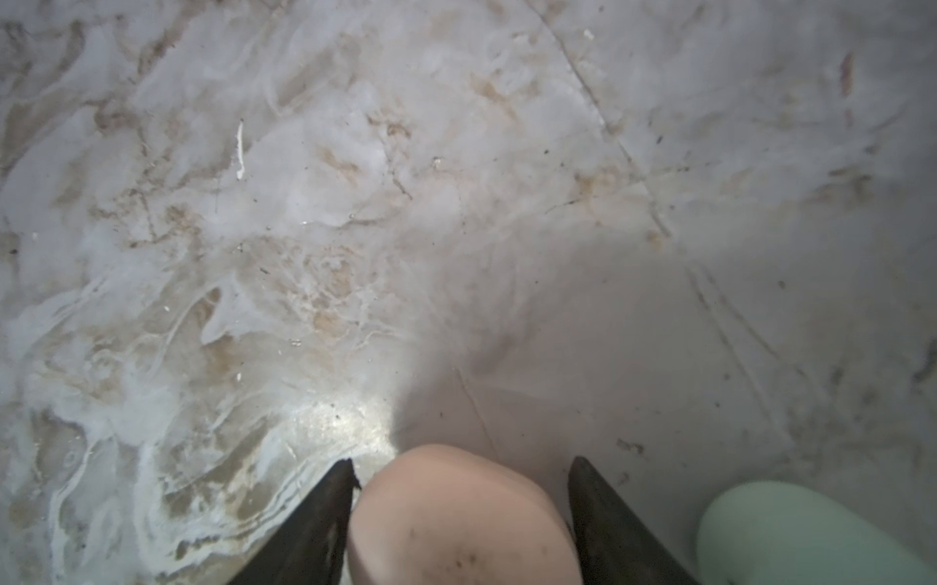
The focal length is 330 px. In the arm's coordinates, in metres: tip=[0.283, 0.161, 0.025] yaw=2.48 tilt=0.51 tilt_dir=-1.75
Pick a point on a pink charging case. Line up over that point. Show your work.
Pink charging case: at (457, 522)
Spot straight below the gripper: (458, 476)
Gap right in the picture ~ 0.005 m
Gap up in the picture ~ 0.001 m
Picture right, in the arm's axes = (cos(yaw), sin(yaw)) = (cos(2.48), sin(2.48)) = (-0.789, 0.614)
Picture up, in the arm's axes = (-sin(yaw), cos(yaw)) = (-0.614, -0.789)
Move = gap right * picture right + gap up * picture up = 0.005 * (-0.789, 0.614) + 0.001 * (-0.614, -0.789) = (-0.005, 0.002) m
Goal = tip + move = (0.283, 0.161) + (-0.005, 0.002) = (0.278, 0.163) m
Length of the move = sqrt((-0.005)**2 + 0.002**2) = 0.005 m
Lined up before moving (within 0.02 m)? 0.005 < 0.02, so yes
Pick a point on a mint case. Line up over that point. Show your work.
Mint case: at (801, 537)
Spot straight below the gripper: (458, 476)
Gap right in the picture ~ 0.076 m
Gap up in the picture ~ 0.001 m
Picture right, in the arm's axes = (cos(yaw), sin(yaw)) = (cos(2.48), sin(2.48)) = (-0.789, 0.614)
Picture up, in the arm's axes = (-sin(yaw), cos(yaw)) = (-0.614, -0.789)
Move = gap right * picture right + gap up * picture up = 0.076 * (-0.789, 0.614) + 0.001 * (-0.614, -0.789) = (-0.061, 0.046) m
Goal = tip + move = (0.283, 0.161) + (-0.061, 0.046) = (0.222, 0.207) m
Length of the move = sqrt((-0.061)**2 + 0.046**2) = 0.076 m
Lined up before moving (within 0.02 m)? 0.076 >= 0.02, so no
